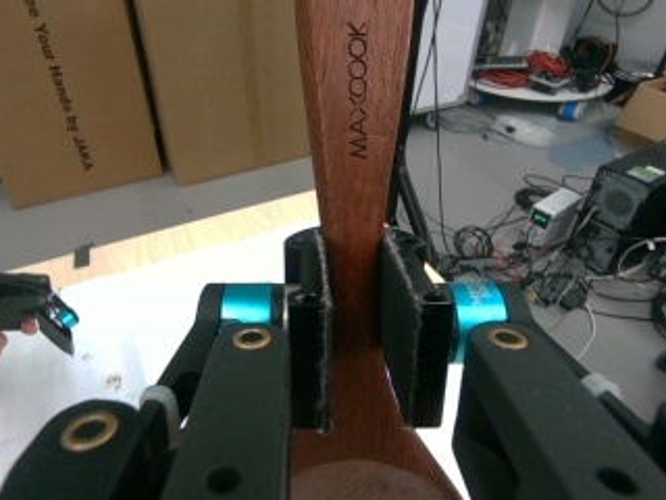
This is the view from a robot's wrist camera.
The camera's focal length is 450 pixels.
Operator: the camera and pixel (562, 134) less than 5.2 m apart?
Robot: yes
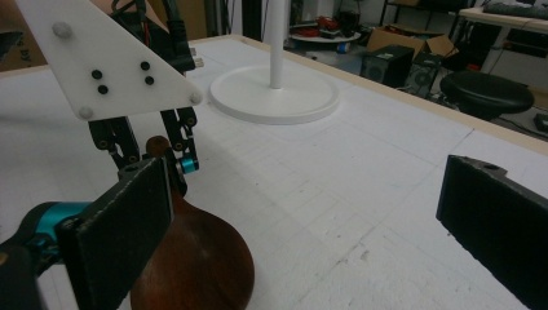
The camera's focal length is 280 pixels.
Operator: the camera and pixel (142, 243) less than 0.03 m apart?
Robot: no
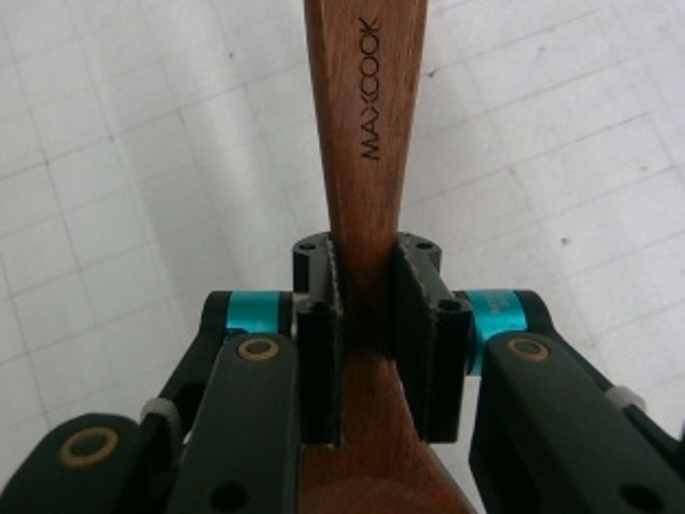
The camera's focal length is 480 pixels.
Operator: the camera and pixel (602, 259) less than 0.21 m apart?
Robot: yes
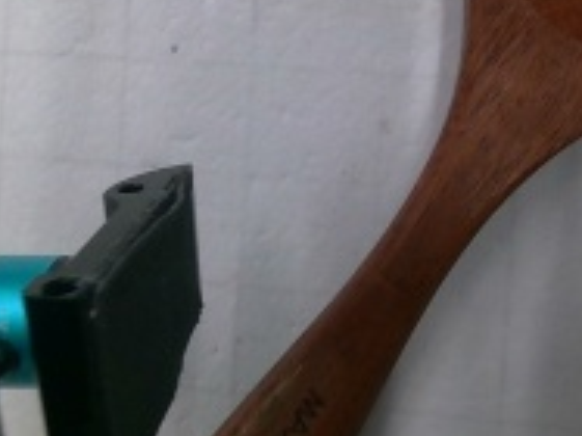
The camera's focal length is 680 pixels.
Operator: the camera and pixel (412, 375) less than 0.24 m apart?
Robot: yes
